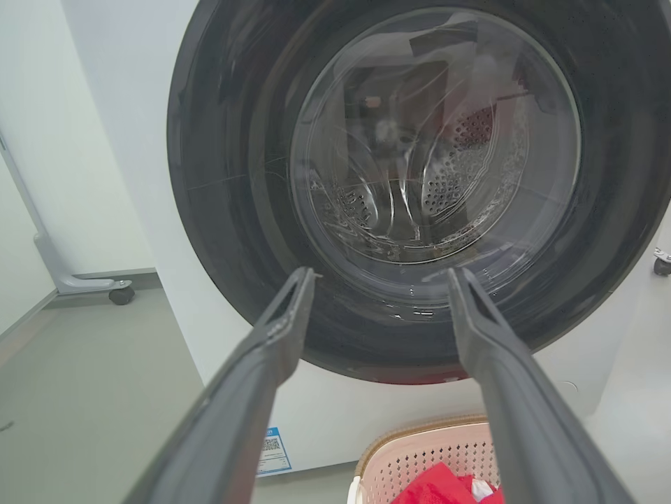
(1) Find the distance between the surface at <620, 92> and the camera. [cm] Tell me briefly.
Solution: The range from the camera to the surface at <620, 92> is 28.7cm.
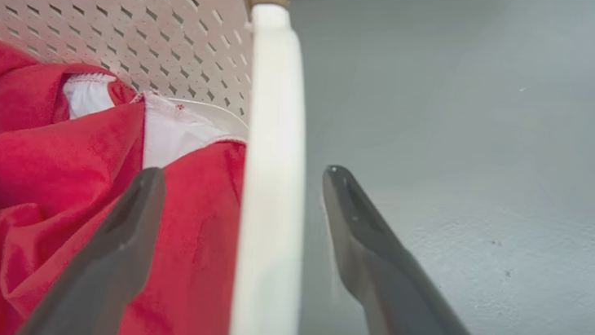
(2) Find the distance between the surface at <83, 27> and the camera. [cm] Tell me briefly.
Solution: The range from the camera to the surface at <83, 27> is 19.4cm.
